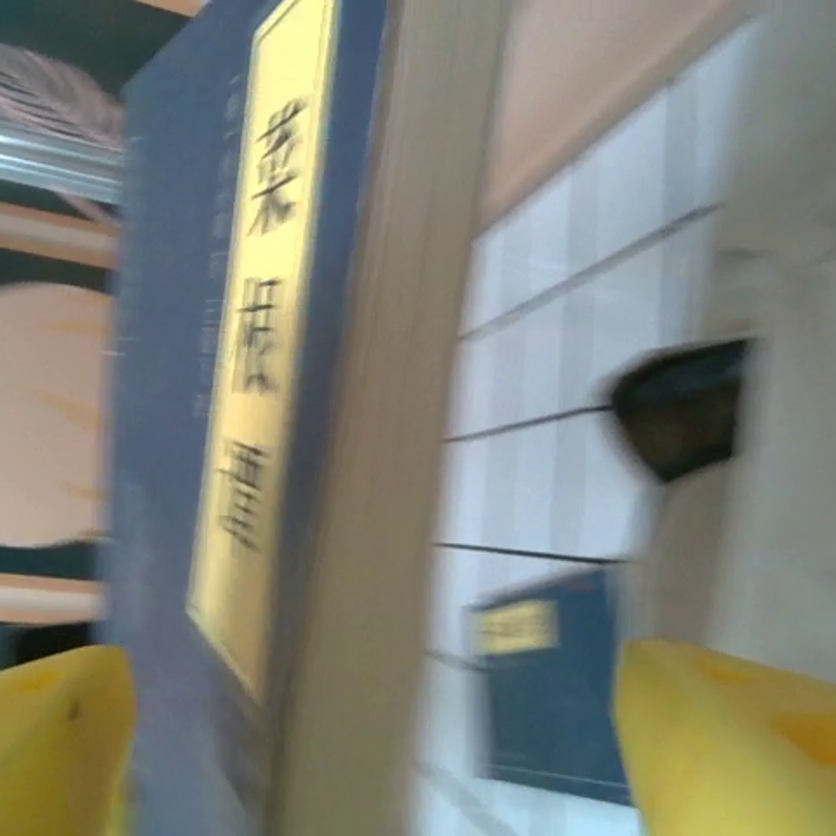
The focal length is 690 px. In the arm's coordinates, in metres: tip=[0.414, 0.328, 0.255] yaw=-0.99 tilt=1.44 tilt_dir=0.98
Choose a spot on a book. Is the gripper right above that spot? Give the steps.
Book: pixel (307, 147)
Going straight down, the gripper lands: right of the image
Error right in the image ≈ 0.047 m (measured in the arm's xy plane; from this camera angle, the point appears left of the landing spot)
Error up in the image ≈ 0.044 m
Image right, in the arm's axes = (cos(yaw), sin(yaw)) = (cos(-0.99), sin(-0.99)) = (0.549, -0.836)
Image up, in the arm's axes = (-sin(yaw), cos(yaw)) = (0.836, 0.549)
Move = error right × image right + error up × image up = 0.047 × (0.549, -0.836) + 0.044 × (0.836, 0.549) = (0.063, -0.015) m
Target = tip + move = (0.414, 0.328) + (0.063, -0.015) = (0.477, 0.313) m
Length of the move = √(0.063² + (-0.015)²) = 0.065 m
Lined up (within 0.02 m)? 0.065 ≥ 0.02, so no
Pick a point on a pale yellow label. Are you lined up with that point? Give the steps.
Pale yellow label: pixel (526, 626)
Going straight down, the gripper lands: right of the image
Error right in the image ≈ -0.313 m
Error up in the image ≈ 0.163 m
Image right, in the arm's axes = (cos(yaw), sin(yaw)) = (cos(-0.99), sin(-0.99)) = (0.549, -0.836)
Image up, in the arm's axes = (-sin(yaw), cos(yaw)) = (0.836, 0.549)
Move = error right × image right + error up × image up = -0.313 × (0.549, -0.836) + 0.163 × (0.836, 0.549) = (-0.036, 0.351) m
Target = tip + move = (0.414, 0.328) + (-0.036, 0.351) = (0.378, 0.679) m
Length of the move = √((-0.036)² + 0.351²) = 0.353 m
Lined up (within 0.02 m)? 0.353 ≥ 0.02, so no
